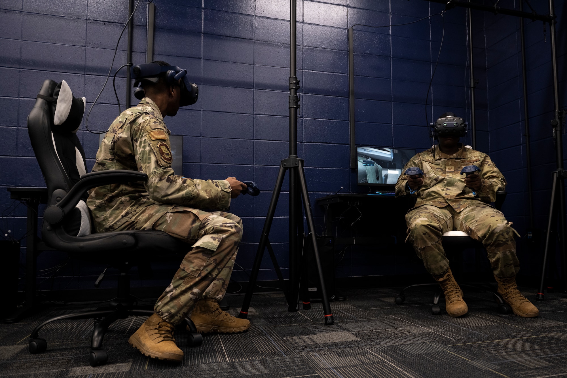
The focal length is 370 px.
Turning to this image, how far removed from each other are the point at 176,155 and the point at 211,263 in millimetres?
1539

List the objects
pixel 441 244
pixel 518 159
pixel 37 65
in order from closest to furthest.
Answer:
pixel 441 244
pixel 37 65
pixel 518 159

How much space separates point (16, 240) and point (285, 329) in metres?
2.06

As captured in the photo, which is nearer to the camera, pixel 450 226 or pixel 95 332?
pixel 95 332

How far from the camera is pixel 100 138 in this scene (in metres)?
2.75

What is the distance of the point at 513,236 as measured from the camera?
208 centimetres

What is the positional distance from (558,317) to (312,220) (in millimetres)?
1404

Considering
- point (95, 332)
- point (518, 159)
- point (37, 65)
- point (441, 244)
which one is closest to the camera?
point (95, 332)

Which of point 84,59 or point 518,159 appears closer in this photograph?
point 84,59

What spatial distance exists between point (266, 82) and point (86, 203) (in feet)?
6.62

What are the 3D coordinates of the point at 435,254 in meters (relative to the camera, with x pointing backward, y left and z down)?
(-2.12, -0.87, 0.37)

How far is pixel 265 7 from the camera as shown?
10.5 feet

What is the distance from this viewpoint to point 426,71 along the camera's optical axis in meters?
3.54

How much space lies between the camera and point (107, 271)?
2.70 m

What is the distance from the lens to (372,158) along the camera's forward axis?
3.06m

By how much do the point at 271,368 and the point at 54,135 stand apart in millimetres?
1185

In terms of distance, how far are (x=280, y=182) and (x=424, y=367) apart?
3.74ft

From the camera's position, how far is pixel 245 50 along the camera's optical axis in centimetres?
313

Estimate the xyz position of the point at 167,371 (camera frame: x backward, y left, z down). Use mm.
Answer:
(-1239, 387, 610)

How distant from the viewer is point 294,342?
1.56m

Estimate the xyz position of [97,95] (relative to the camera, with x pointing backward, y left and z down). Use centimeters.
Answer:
(-281, 141, -71)

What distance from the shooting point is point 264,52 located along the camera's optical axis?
3176mm

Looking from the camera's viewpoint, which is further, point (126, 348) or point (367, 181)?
point (367, 181)
